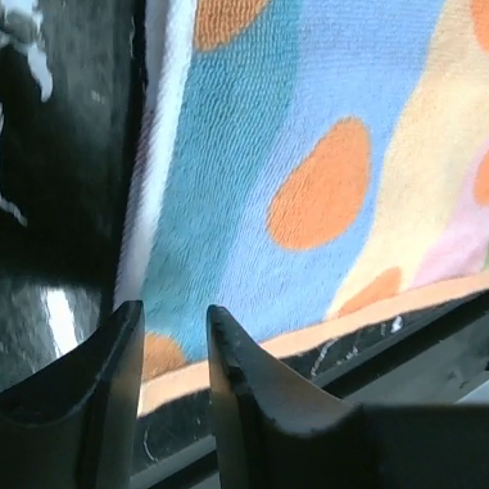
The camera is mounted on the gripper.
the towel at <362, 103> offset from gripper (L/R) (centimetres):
right 5.8
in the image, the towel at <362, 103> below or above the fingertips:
above
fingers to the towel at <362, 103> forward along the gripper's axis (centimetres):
5.4
